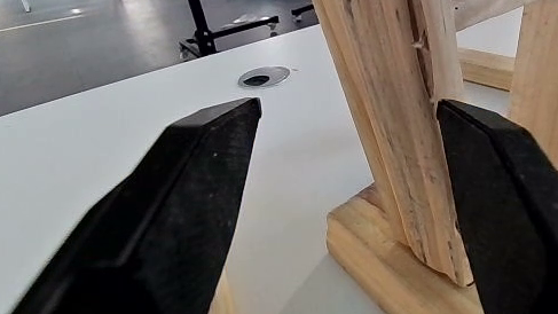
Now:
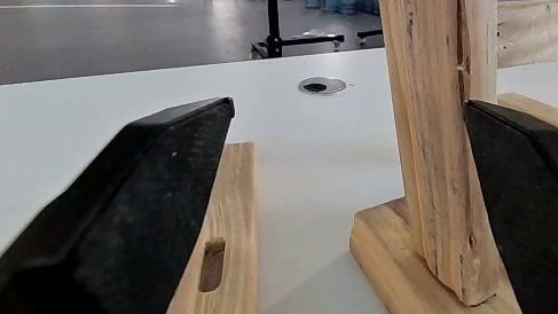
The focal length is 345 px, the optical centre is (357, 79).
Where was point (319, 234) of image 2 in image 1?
[292, 245]
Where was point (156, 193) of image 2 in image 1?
on the gripper
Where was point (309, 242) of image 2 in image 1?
[284, 257]
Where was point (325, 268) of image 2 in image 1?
[307, 282]
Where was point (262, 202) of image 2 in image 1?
hidden
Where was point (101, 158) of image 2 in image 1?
on the gripper
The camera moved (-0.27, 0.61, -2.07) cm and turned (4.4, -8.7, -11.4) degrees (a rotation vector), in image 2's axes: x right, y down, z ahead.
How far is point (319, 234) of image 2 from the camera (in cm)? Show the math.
Same point in image 1: (292, 245)
Lens distortion: small
Corrected for the turn = (292, 245) rotated by (-4.4, 8.7, 11.4) degrees = (309, 263)
Parallax in y = 263 - 234 = 29 px
Pixels from centre = 263 - 79 = 184 px
Depth = (focal length * move down - pixels from centre * move ahead) / parallax = (345 * 0.61 - 184 * (-2.07)) / 29 = (210.45 - (-380.88)) / 29 = 591.33 / 29 = 20.4 cm
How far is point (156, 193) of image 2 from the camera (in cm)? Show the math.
Same point in image 1: it moves with the camera, so can't triangulate
Depth ≈ 6.2 cm
